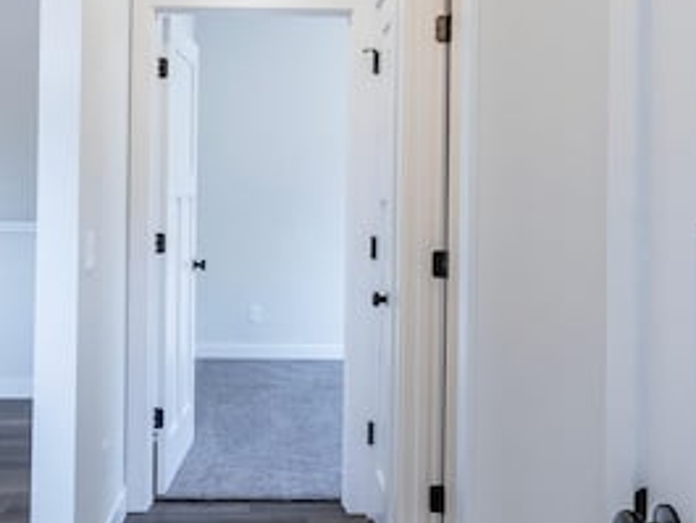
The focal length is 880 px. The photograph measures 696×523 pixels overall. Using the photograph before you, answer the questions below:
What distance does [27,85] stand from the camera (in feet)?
16.8

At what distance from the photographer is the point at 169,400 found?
375 cm

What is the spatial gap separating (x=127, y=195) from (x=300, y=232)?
3.21 metres

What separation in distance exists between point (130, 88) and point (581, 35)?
2.41 metres

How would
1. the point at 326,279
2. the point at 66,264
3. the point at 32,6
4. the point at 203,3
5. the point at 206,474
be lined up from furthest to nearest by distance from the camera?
the point at 326,279 → the point at 32,6 → the point at 206,474 → the point at 203,3 → the point at 66,264

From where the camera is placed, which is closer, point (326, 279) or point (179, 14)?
point (179, 14)

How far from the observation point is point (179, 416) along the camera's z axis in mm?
3976

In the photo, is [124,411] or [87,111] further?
[124,411]

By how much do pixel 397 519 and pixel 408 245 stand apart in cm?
86

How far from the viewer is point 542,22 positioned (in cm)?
140

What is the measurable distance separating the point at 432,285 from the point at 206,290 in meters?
3.90

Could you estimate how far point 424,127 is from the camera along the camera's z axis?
2753 mm

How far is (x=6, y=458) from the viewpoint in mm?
4074

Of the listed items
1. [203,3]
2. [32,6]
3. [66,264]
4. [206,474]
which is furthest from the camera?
[32,6]

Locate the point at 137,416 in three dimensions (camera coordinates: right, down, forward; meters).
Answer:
(-0.84, 0.61, 3.46)

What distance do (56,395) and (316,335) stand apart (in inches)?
163

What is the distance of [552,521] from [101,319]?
1.91 meters

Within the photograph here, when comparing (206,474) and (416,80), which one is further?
(206,474)

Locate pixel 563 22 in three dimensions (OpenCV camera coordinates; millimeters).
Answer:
(314, -355, 1305)

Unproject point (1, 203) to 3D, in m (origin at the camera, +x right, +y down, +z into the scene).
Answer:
(-2.09, -0.35, 5.09)

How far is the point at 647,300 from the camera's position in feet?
3.29

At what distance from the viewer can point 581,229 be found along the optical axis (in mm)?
1247

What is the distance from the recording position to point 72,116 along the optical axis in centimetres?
245
